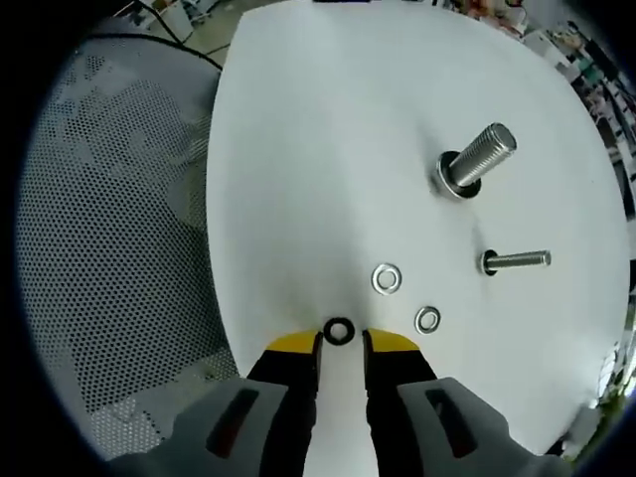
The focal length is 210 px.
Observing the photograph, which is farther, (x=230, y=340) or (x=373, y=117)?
(x=373, y=117)

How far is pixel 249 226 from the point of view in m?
0.13

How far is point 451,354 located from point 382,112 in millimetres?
193

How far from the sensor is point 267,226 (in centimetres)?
13.2

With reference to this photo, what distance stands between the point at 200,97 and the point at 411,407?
0.933 ft

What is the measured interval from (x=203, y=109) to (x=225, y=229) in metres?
0.14

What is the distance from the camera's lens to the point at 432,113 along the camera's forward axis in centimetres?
14.7

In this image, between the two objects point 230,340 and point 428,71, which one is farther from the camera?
point 428,71

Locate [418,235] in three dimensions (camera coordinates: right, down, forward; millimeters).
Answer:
(55, -2, 131)

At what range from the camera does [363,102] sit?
14.7cm

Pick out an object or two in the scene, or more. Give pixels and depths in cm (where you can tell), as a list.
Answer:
- dark washer (339, 331): 12.3 cm
- thin bolt (517, 261)
- perforated mesh chair (109, 248)
- white table (299, 149): 14.0 cm
- thick threaded stud (477, 159): 9.1 cm

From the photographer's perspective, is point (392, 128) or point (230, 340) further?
point (392, 128)

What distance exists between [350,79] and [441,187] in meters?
0.13

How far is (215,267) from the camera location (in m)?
0.13

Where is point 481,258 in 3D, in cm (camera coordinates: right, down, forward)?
(10.6, 1.5, 12.6)

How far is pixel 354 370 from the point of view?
0.12m

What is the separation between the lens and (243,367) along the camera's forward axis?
0.12 m

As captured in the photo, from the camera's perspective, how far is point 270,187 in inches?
5.36
